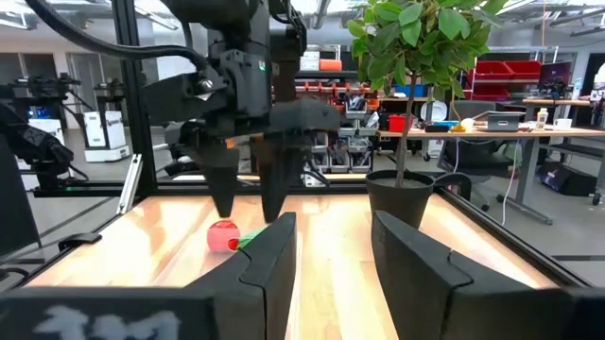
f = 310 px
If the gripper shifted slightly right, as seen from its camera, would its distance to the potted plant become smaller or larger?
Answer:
smaller
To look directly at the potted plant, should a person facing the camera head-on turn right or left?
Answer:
left
